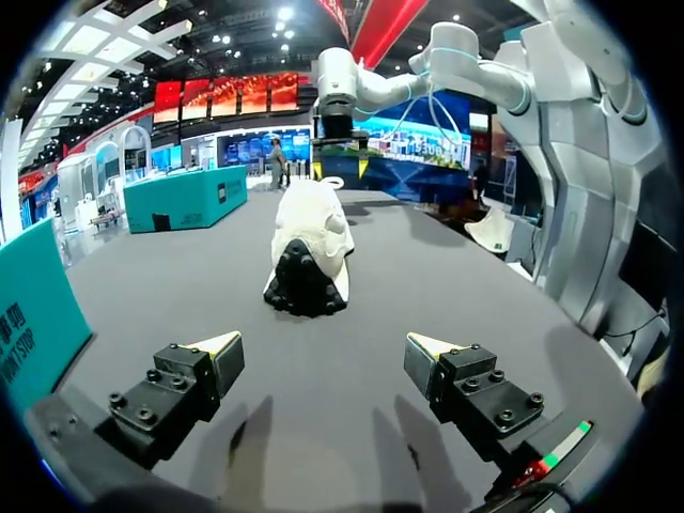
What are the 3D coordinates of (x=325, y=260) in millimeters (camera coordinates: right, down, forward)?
(-8, 4, 202)

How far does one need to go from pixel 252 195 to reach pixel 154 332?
2.915ft

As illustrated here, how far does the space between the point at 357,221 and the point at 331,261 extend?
360 mm

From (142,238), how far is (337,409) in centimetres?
59.6

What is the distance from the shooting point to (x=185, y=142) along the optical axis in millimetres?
4647

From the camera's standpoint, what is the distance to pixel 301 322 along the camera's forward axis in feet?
0.69

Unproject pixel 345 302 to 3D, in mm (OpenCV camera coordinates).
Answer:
(12, 49, 233)

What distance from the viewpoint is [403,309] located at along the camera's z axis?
0.23m

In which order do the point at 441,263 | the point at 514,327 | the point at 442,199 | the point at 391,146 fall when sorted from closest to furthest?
the point at 514,327
the point at 441,263
the point at 391,146
the point at 442,199

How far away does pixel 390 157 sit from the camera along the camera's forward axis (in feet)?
8.21

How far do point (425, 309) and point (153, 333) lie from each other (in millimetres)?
291

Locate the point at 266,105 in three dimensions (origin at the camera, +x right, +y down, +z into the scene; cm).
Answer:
(-179.2, -399.4, 486.1)

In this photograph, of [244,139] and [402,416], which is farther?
[244,139]

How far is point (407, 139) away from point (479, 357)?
113.65 inches

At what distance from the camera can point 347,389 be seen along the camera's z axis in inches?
5.53

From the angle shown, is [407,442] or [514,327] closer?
[407,442]

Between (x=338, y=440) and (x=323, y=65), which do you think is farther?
(x=323, y=65)

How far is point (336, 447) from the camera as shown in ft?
0.32

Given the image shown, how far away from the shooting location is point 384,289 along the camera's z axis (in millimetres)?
269

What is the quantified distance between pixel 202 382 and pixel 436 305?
23.8 cm

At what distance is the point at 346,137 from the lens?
18.09 inches

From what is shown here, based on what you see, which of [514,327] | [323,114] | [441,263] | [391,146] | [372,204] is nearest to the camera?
[514,327]

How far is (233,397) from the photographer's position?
0.12m
